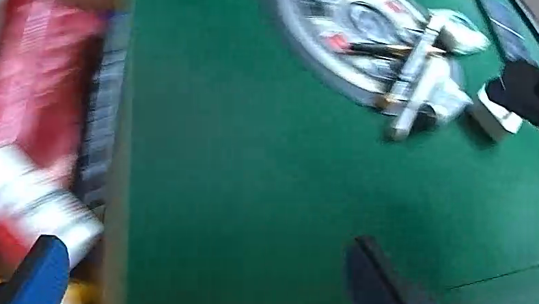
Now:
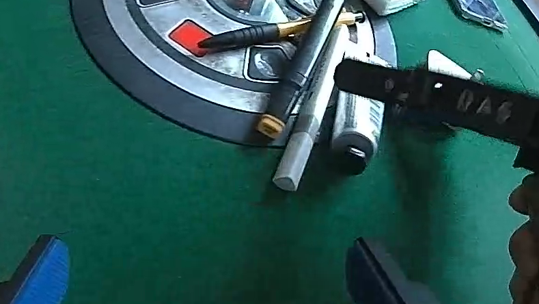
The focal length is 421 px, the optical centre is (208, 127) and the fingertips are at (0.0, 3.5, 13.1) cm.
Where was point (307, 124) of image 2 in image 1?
[413, 106]
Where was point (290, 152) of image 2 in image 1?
[400, 117]
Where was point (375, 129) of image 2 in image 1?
[451, 115]
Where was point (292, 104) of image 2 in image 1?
[401, 93]
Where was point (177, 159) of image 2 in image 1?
[331, 108]
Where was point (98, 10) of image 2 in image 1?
[275, 11]
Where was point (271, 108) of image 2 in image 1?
[387, 92]
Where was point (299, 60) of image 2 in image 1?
[404, 69]
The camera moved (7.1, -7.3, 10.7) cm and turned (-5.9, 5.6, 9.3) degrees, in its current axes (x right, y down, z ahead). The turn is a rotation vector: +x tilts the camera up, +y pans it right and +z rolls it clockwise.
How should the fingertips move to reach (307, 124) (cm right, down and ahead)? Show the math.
In image 1: (413, 106)
Lens distortion: too large to triangulate
Estimated depth ≈ 21.6 cm
Right of the camera = (x - centre x) * depth / focal length = (307 - 208) * 21.6 / 421 = 5.1 cm
Down from the camera = (y - centre y) * depth / focal length = (124 - 127) * 21.6 / 421 = -0.2 cm
Offset = (right, down, depth) - fingertips = (5.1, -0.2, 21.6) - (0.0, 3.5, 13.1) = (5.1, -3.7, 8.5) cm
Between the fingers? no
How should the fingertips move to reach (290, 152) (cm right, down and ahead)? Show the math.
In image 1: (400, 117)
Lens distortion: large, but it mostly cancels out here
With the camera's turn undone = (400, 117) rotated by (5.9, -5.6, -9.3) degrees = (347, 48)
Parallax in y = 48 - 152 = -104 px
Pixels from centre = 48 - 127 = -79 px
Depth = (focal length * move down - pixels from centre * move ahead) / parallax = (421 * (-7.3) - (-79) * 10.7) / (-104) = (-3073.3 - (-845.3)) / (-104) = -2228 / (-104) = 21.4 cm
Right of the camera = (x - centre x) * depth / focal length = (290 - 208) * 21.4 / 421 = 4.2 cm
Down from the camera = (y - centre y) * depth / focal length = (152 - 127) * 21.4 / 421 = 1.3 cm
Offset = (right, down, depth) - fingertips = (4.2, 1.3, 21.4) - (0.0, 3.5, 13.1) = (4.2, -2.2, 8.3) cm
Between the fingers? no
